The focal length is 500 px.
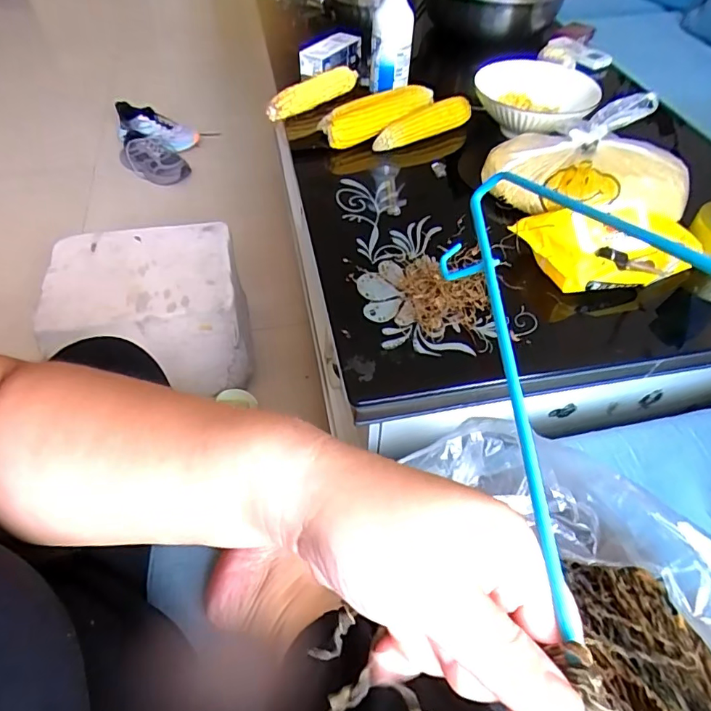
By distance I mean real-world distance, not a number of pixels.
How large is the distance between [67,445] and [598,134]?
720mm

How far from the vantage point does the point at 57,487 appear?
0.232 m

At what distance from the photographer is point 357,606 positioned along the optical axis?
6.51 inches

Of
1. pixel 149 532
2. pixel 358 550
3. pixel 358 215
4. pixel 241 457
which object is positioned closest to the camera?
pixel 358 550

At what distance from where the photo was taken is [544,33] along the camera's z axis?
3.682ft

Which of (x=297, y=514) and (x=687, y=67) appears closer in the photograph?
(x=297, y=514)

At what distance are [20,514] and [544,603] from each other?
0.774 feet

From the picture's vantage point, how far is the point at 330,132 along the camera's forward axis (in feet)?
2.514

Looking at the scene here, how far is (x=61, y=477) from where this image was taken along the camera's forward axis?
0.231 metres

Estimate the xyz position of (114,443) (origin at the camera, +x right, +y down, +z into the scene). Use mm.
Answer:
(-107, 39, 224)

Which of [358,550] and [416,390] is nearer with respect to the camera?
[358,550]

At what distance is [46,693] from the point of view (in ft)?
0.600

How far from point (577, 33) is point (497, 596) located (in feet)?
4.414

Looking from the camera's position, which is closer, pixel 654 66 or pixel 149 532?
pixel 149 532

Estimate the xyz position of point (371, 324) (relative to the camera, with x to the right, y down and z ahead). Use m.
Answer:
(0.017, -0.034, 0.560)

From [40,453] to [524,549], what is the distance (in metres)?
0.215

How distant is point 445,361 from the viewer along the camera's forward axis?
1.720 ft

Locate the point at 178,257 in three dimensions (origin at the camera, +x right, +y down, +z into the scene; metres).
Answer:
(-0.354, -0.195, 1.009)

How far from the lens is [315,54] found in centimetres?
94.0

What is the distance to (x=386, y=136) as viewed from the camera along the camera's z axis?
0.770m

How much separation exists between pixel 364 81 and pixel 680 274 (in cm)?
79.8

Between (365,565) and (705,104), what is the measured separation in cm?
119.5

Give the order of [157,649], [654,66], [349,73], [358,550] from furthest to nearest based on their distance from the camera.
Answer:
[654,66] > [349,73] > [157,649] > [358,550]
